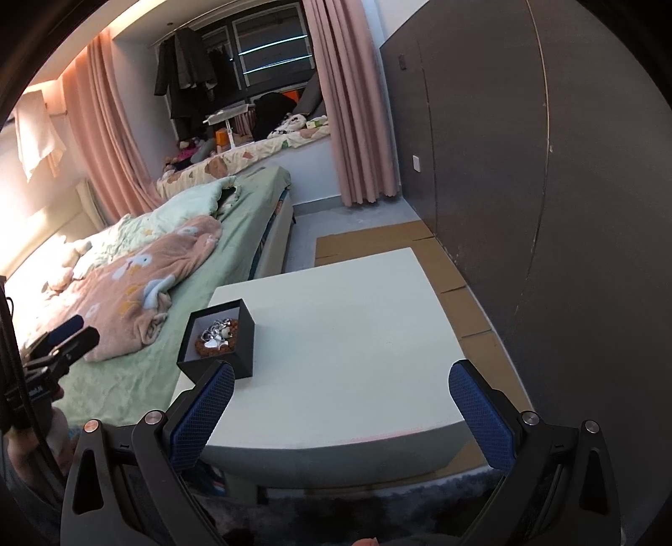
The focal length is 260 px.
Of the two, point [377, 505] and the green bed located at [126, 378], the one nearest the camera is the green bed located at [126, 378].
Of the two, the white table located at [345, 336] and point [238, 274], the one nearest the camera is the white table located at [345, 336].
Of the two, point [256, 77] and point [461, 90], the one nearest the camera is point [461, 90].
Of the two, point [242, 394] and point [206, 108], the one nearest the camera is point [242, 394].
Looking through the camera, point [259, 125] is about 1698 millimeters away.
